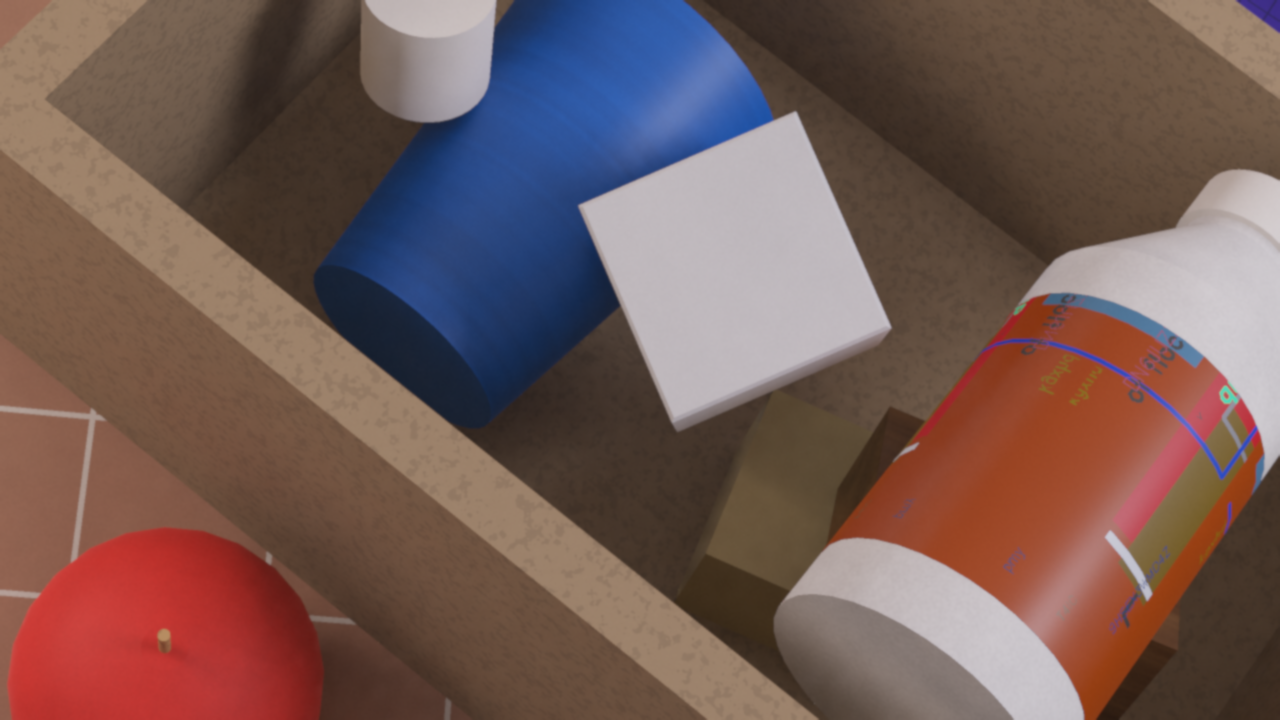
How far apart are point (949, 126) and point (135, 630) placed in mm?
241

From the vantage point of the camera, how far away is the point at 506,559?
1.517ft

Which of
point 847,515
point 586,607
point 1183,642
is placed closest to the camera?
point 586,607

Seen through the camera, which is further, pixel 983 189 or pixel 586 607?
pixel 983 189

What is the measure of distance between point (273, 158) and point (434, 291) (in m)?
0.095

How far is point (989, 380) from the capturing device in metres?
0.493

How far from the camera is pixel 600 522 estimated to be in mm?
590

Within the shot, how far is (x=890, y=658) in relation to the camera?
468 mm

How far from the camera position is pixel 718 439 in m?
0.603

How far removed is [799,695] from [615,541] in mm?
57

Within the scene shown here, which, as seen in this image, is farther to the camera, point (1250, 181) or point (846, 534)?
point (1250, 181)

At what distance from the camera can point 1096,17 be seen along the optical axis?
21.42 inches

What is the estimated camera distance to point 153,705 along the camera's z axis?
0.501m

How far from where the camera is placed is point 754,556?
0.548 meters

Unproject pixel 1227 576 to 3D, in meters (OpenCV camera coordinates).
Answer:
(0.146, 0.054, 0.611)

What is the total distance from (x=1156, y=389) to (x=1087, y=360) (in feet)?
0.048

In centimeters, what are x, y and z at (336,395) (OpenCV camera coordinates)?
(-5.8, 0.7, 46.8)
